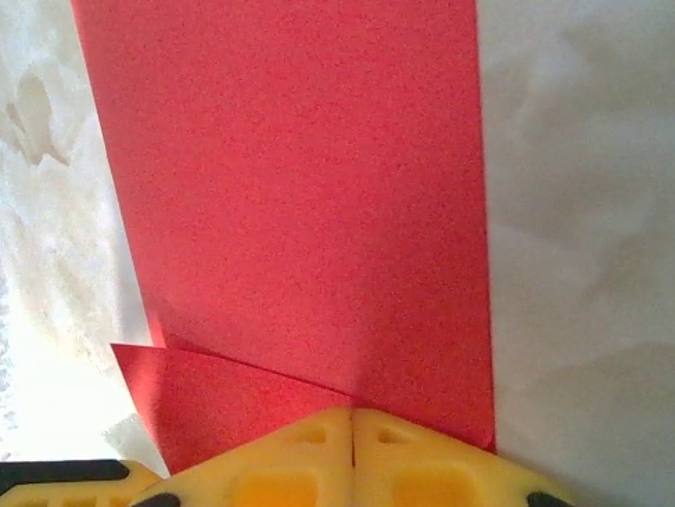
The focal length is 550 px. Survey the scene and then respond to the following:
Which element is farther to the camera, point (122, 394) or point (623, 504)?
point (122, 394)

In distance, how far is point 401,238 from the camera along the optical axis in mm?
76

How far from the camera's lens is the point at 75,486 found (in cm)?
13.8

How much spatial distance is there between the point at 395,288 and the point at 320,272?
16mm

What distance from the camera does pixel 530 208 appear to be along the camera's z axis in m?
0.061

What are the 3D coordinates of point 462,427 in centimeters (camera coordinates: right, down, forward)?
(1.8, 2.5, 7.8)

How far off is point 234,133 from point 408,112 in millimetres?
38

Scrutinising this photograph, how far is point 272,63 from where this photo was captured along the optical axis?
0.084m

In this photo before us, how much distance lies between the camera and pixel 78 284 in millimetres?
178

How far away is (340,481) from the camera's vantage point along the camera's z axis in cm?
6.8

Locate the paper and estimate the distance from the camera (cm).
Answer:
(293, 141), 8.6 cm

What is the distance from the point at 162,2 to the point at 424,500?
95mm

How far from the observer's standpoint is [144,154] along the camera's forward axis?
0.396 feet

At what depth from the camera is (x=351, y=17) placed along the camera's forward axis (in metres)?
0.071

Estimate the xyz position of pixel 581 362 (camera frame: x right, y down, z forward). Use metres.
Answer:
(0.028, 0.012, 0.062)

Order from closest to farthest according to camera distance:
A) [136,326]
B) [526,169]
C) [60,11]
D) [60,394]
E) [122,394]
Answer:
[526,169], [60,11], [136,326], [122,394], [60,394]

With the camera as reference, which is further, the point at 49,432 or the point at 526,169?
the point at 49,432

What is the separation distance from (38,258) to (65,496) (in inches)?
3.87
